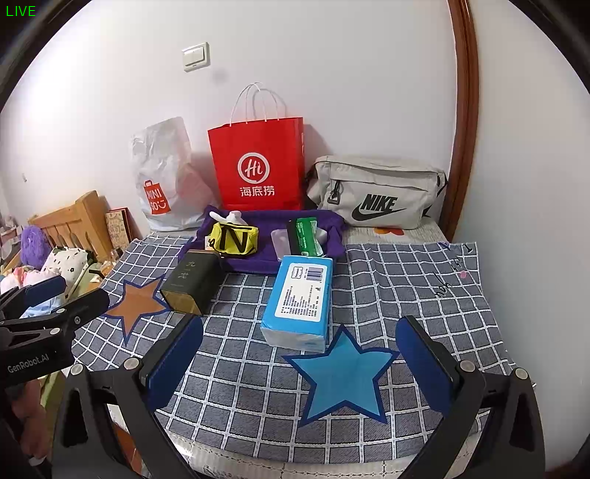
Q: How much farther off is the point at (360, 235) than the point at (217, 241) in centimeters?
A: 9.8 cm
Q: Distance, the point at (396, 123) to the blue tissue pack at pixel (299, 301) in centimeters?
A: 56.6 cm
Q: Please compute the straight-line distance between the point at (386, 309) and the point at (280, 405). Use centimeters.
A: 22.9 cm
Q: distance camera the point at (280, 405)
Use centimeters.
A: 25.0 cm
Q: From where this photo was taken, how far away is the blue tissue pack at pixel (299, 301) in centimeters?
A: 32.5 cm
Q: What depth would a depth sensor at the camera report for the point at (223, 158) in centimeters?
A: 53.5 cm
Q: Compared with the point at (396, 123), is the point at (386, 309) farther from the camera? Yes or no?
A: no
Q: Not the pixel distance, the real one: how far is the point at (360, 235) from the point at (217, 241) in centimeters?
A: 34.4 cm
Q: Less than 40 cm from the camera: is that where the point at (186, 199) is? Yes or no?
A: no
